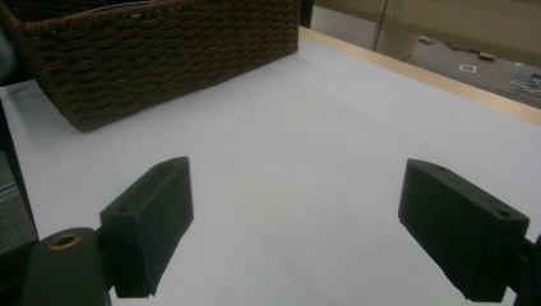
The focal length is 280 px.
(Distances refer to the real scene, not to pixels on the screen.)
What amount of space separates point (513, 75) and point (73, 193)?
2.404 m

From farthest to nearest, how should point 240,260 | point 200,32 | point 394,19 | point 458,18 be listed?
point 394,19
point 458,18
point 200,32
point 240,260

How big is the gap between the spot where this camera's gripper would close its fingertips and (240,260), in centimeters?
12.8

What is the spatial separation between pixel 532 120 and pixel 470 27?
48.83 inches

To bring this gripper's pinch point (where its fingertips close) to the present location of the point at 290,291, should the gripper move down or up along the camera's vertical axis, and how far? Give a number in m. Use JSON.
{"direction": "down", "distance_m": 0.089}

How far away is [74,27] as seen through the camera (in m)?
0.273

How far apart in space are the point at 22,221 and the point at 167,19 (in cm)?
111.8

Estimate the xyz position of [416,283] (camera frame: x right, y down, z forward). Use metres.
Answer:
(0.106, 0.093, 0.198)

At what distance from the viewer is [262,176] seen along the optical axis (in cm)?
27.6

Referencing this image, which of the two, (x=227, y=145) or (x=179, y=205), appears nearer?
(x=179, y=205)

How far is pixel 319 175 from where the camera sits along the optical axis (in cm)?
27.8

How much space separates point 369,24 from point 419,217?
271.6 cm

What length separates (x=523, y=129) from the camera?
0.334 m

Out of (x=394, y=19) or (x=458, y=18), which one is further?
(x=394, y=19)

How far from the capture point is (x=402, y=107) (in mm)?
369

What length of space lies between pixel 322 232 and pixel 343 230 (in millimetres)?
19

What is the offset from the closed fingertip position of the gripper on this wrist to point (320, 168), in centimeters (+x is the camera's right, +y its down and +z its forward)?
(4.4, 0.7, 17.2)

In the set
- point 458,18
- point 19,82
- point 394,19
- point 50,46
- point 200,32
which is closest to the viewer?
point 50,46

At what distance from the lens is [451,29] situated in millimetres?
1371

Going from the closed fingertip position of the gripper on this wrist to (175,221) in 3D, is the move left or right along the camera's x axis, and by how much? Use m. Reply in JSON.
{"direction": "left", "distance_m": 0.038}

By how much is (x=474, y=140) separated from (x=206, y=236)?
31.4cm

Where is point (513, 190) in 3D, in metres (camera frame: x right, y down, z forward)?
(0.233, 0.035, 0.262)

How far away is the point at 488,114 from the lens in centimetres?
35.9

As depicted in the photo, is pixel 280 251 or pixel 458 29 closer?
pixel 280 251

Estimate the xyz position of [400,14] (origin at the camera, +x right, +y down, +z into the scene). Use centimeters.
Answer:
(72.0, -76.9, 151.6)

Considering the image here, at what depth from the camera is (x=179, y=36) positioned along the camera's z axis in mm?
345

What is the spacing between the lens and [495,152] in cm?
30.3
